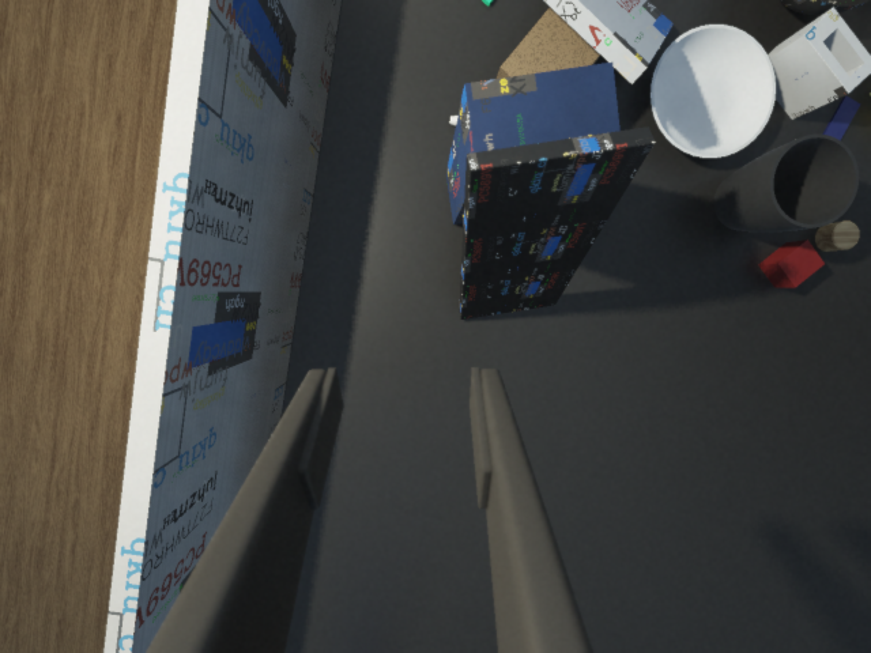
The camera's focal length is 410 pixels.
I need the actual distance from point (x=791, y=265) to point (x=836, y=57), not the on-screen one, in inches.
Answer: 7.7 inches.
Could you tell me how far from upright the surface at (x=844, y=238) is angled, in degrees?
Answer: 90°.
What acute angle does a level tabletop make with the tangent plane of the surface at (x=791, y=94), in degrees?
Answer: 90°.
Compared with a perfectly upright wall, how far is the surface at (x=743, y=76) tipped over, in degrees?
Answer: 54°.
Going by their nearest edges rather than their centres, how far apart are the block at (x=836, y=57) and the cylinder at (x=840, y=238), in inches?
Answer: 4.6 inches.
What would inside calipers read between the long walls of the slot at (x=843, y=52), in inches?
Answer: 0.7 inches.
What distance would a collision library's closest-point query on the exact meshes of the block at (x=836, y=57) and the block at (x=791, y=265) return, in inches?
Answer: 5.1 inches.
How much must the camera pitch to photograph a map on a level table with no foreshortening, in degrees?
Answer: 5°.
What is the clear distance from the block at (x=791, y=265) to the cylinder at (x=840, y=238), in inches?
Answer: 0.9 inches.
